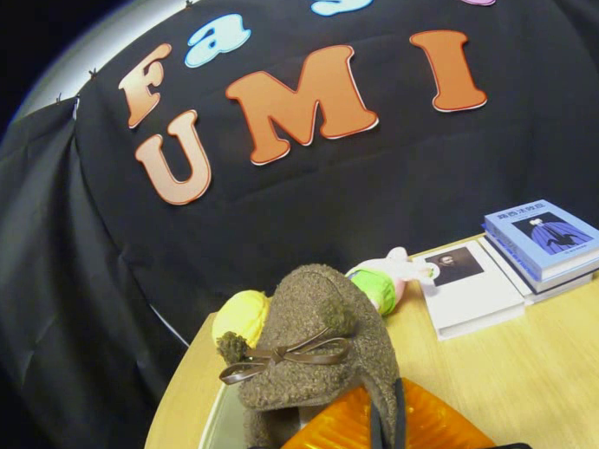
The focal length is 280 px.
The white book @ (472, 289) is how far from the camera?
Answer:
About 0.418 metres.
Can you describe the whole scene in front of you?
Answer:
A fuzzy brown item with a ribbon bow is at my orange gripper fingers, above a light wooden table. Soft-looking yellow, green and white items sit behind it, and some books lie on the right. A black curtain with colourful cut-out letters hangs in the background.
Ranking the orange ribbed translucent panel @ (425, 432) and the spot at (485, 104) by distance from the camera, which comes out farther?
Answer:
The spot at (485, 104).
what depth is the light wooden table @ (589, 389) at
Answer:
About 0.146 metres.
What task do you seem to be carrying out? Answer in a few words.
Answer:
Handling a fuzzy brown hat-like item
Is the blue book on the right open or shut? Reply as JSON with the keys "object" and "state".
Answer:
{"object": "blue book", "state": "shut"}
